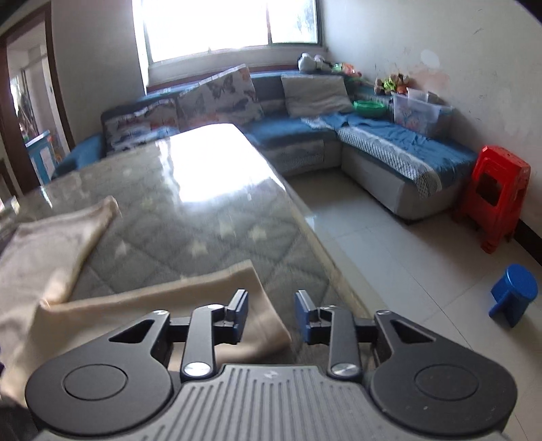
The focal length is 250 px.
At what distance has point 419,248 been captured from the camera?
3.764 ft

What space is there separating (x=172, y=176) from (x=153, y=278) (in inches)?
9.08

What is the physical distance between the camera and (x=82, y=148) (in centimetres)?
128.2

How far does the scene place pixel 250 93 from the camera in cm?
177.9

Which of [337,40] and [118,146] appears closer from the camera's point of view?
[118,146]

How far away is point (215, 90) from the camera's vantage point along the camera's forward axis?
5.525ft

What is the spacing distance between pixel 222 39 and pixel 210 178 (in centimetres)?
276.5

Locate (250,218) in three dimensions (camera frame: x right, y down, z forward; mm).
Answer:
(-23, -19, 285)

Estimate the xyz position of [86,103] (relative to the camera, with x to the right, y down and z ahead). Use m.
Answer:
(-1.568, -1.118, 1.497)

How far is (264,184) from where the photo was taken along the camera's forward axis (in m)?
0.343

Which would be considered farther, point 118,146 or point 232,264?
point 118,146

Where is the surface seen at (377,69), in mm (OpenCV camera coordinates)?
(995, -1558, 1834)

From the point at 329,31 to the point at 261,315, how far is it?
3244mm

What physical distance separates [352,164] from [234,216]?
1.483 m

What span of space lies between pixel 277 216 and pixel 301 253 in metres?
0.065

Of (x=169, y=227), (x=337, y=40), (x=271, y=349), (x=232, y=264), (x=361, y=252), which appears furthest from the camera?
(x=337, y=40)

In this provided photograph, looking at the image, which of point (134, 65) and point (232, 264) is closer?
point (232, 264)

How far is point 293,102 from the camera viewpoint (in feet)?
6.199

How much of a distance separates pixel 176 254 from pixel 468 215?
1582 millimetres

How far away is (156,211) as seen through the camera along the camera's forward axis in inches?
12.44

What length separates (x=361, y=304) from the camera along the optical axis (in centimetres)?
18.7

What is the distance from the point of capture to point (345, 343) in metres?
0.068

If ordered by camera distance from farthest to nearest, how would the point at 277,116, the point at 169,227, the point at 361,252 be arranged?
the point at 277,116, the point at 361,252, the point at 169,227
